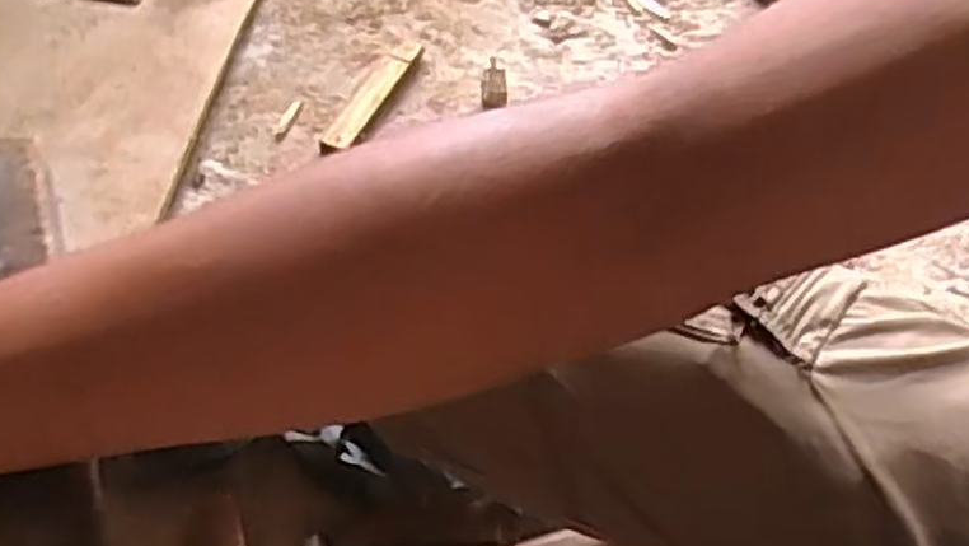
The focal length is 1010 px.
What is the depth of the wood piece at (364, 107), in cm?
89.7
